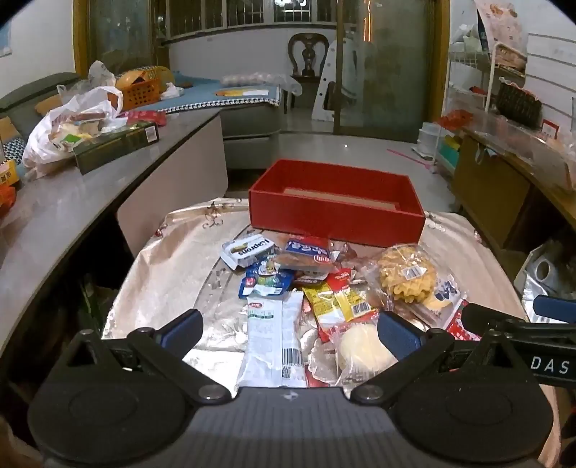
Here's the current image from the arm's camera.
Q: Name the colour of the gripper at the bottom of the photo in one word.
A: Black
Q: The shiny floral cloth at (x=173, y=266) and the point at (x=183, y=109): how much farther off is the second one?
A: 44.8 cm
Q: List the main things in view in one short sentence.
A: There is an open box, several packets on a cloth, counters with bags and boxes on them, a chair in the background and a gripper in front.
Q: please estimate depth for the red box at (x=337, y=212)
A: 40.5 cm
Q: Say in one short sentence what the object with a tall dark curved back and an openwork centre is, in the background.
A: It is a chair.
